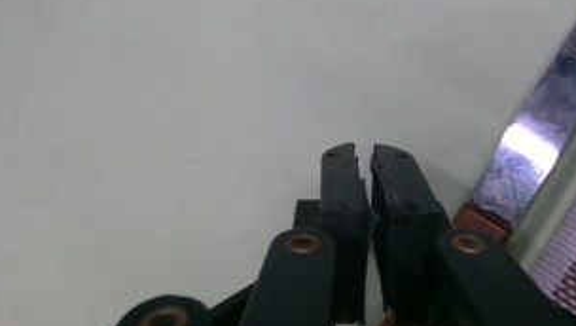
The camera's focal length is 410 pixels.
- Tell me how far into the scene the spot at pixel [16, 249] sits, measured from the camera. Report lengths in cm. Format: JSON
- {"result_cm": 15.8}
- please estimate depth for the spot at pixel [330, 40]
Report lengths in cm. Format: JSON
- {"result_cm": 13.5}
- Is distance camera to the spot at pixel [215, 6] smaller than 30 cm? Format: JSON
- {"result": true}
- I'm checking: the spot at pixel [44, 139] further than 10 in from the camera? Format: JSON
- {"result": false}
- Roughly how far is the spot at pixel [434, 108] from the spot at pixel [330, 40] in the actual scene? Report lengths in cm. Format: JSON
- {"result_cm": 4.3}
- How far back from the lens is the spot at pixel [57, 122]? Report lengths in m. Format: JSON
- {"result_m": 0.170}
